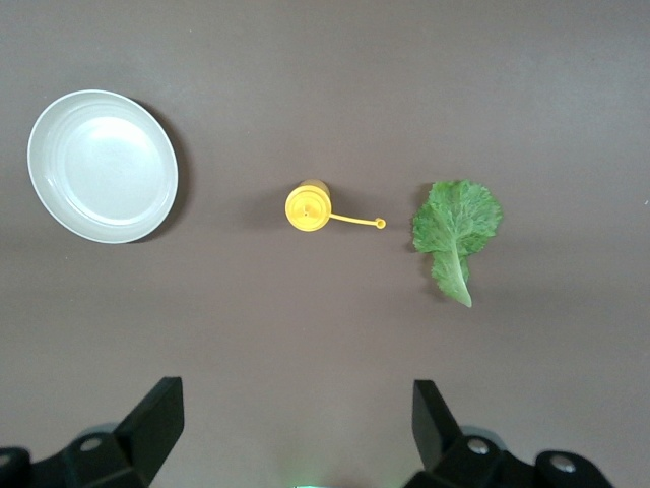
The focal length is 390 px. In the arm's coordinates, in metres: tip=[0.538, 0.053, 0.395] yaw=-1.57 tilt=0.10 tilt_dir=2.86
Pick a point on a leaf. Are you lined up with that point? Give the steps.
Leaf: pixel (459, 218)
Going straight down, the gripper lands at: (324, 228)
Offset right in the image ~ 0.182 m
Offset up in the image ~ 0.016 m
Image right, in the arm's axes = (cos(yaw), sin(yaw)) = (cos(-1.57), sin(-1.57)) = (0.001, -1.000)
Image up, in the arm's axes = (-sin(yaw), cos(yaw)) = (1.000, 0.001)
Move = offset right * image right + offset up * image up = 0.182 * (0.001, -1.000) + 0.016 * (1.000, 0.001) = (0.016, -0.182) m
New position = tip + move = (0.538, 0.053) + (0.016, -0.182) = (0.554, -0.129) m
Length of the move = sqrt(0.016**2 + (-0.182)**2) = 0.183 m
Lined up (within 0.02 m)? 0.183 >= 0.02, so no
